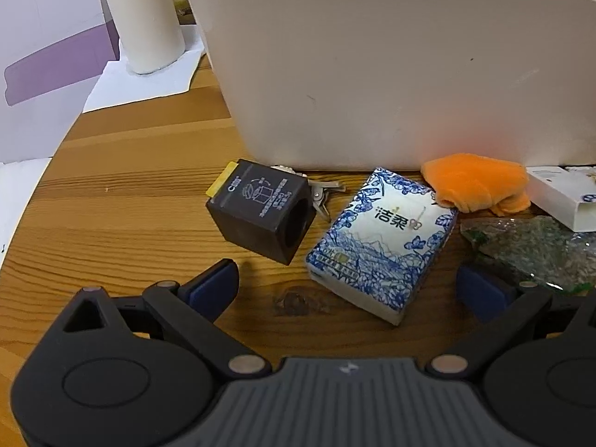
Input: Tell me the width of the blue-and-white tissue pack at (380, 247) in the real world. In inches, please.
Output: 1.8
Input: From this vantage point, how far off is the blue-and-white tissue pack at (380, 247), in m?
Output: 0.143
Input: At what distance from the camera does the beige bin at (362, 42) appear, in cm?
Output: 12.7
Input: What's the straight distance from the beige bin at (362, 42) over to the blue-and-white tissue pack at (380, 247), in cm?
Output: 8.3
